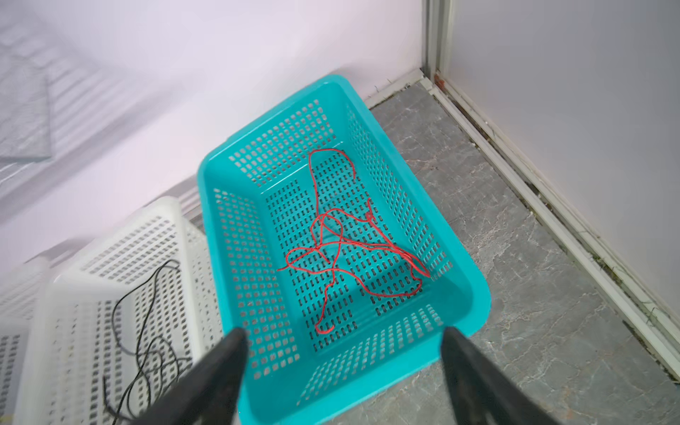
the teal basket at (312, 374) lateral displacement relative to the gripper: 3.5 cm to the left
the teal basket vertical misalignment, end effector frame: 21.1 cm down
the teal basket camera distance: 28.5 cm
